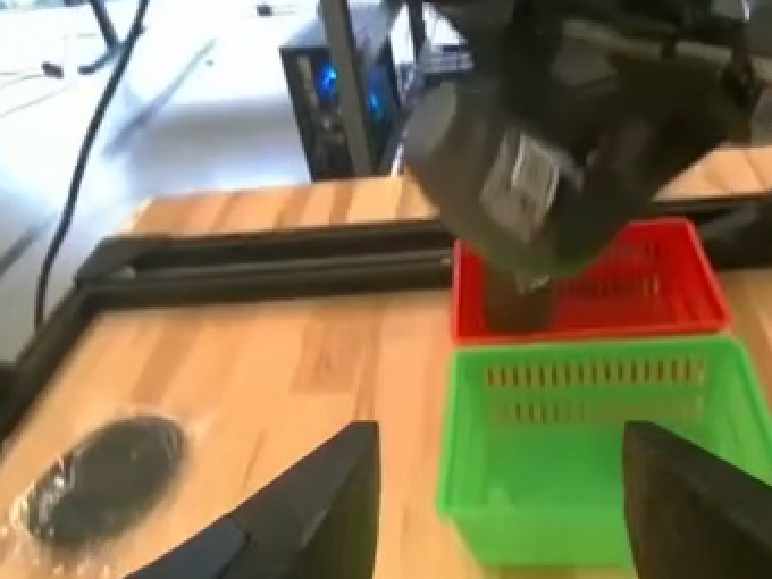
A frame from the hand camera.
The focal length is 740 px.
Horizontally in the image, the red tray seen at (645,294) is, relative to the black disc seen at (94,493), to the right.
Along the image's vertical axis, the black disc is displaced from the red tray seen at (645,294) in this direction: down.
